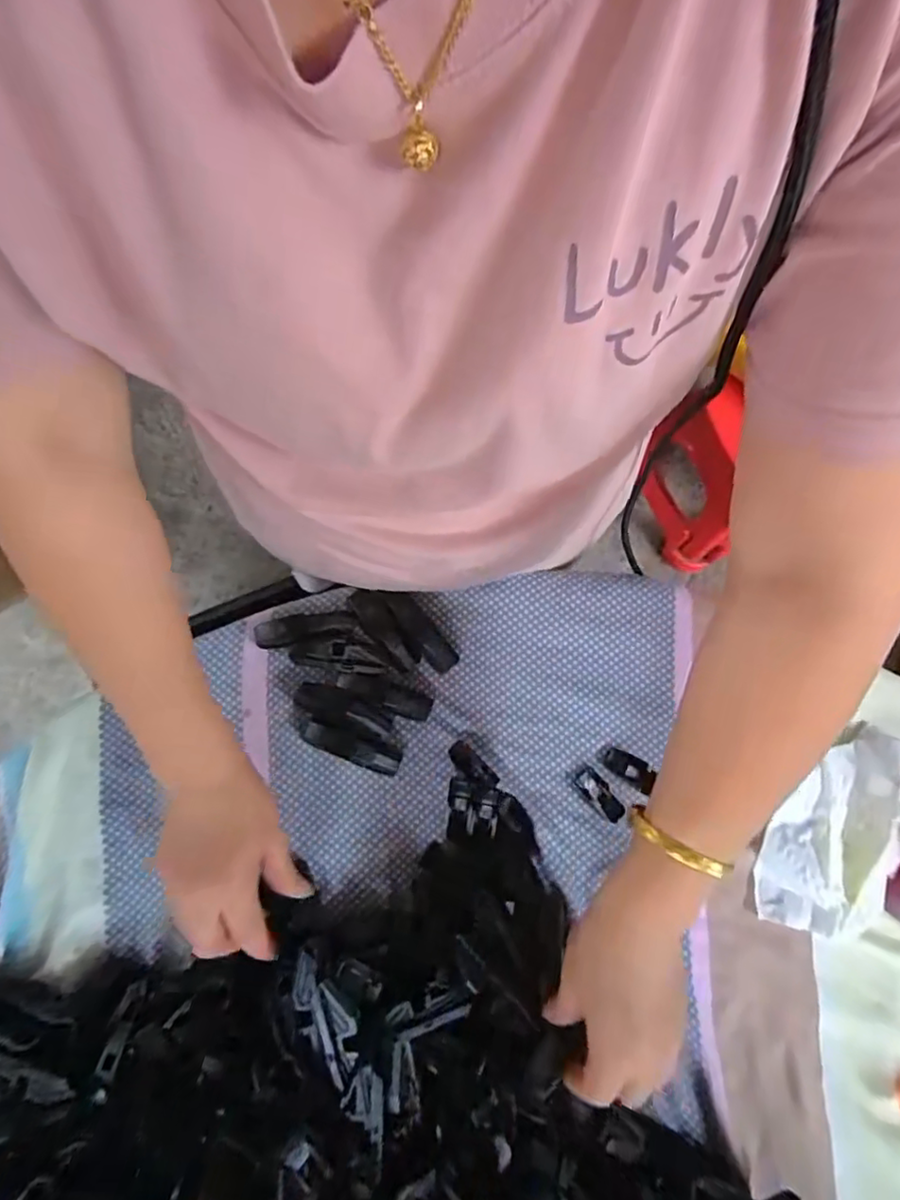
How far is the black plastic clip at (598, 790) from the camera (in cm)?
43.4
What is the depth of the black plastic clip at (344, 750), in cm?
43.4
